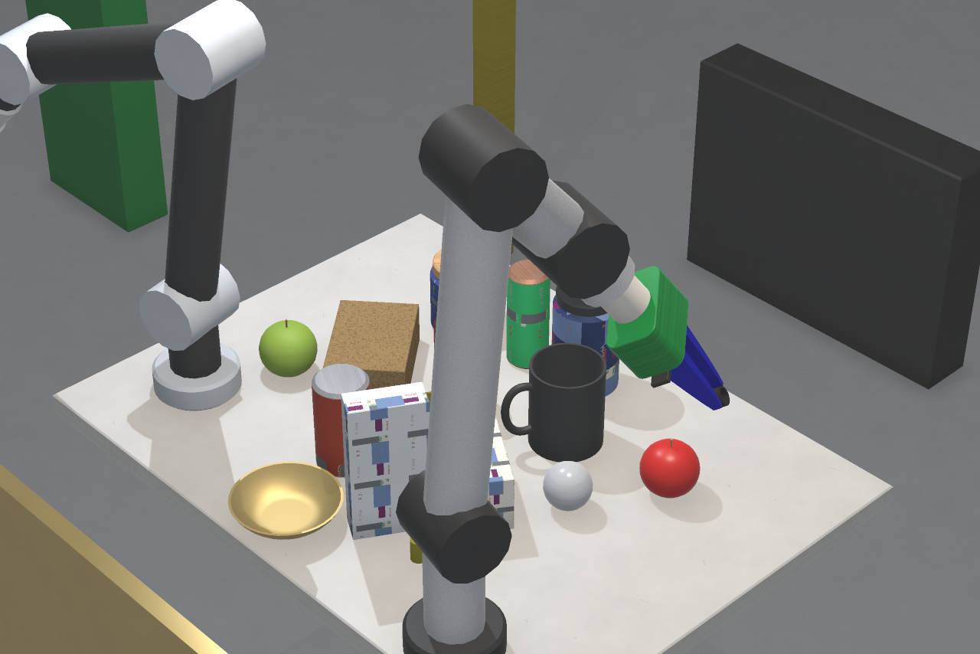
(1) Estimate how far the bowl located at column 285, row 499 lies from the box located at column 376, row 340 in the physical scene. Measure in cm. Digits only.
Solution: 26
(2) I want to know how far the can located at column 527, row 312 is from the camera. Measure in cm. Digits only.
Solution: 252
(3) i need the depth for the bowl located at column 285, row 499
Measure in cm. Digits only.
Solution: 236
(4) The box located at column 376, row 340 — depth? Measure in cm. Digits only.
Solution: 253
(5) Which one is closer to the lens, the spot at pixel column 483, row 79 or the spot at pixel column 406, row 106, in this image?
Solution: spot at pixel column 483, row 79
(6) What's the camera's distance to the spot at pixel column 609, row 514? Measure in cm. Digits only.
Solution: 235
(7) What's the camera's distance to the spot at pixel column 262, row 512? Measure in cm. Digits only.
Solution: 234
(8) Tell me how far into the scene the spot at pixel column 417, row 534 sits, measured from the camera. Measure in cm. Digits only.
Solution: 205
